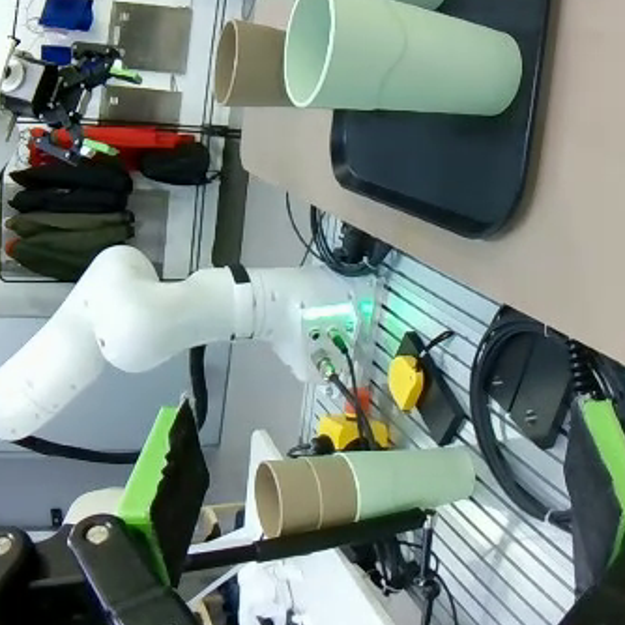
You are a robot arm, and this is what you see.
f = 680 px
| camera depth of the cups located at column 405, row 55 | 0.434 meters |
| width (the cups located at column 405, row 55) | 0.076 meters |
| the cups located at column 405, row 55 longest visible dimension | 0.173 meters |
